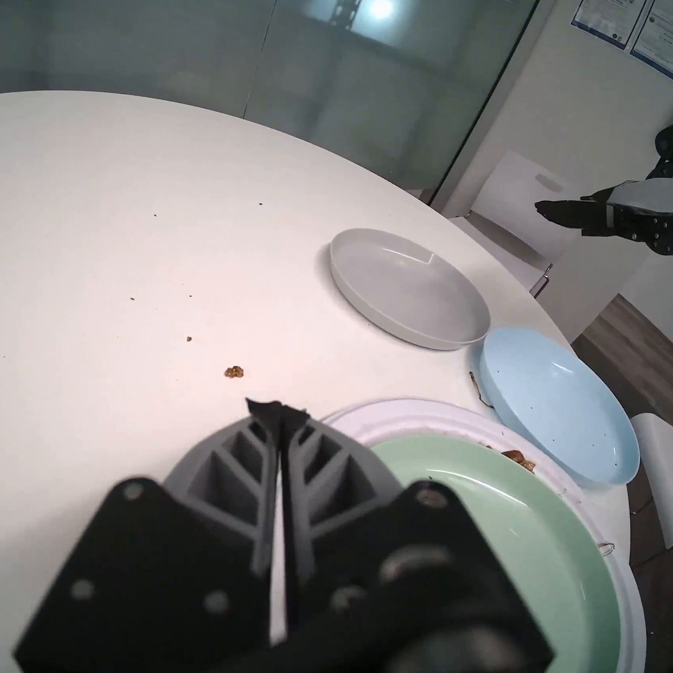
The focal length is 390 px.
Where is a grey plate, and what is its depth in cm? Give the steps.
Location: (400, 284)
Opposite edges: (329, 251), (487, 330)
Apparent span = sqrt((487 - 329)^2 + (330 - 251)^2) = 177 px
True span ≈ 18.2 cm
Depth = focal length * true span / apparent span = 390 * 18.2 / 177 = 40.1 cm
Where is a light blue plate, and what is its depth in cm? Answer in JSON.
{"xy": [542, 392], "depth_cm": 35.8}
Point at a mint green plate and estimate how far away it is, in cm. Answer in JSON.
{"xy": [550, 556], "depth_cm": 21.7}
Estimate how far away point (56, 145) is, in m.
0.421
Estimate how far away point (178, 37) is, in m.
0.718
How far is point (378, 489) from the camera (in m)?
0.078
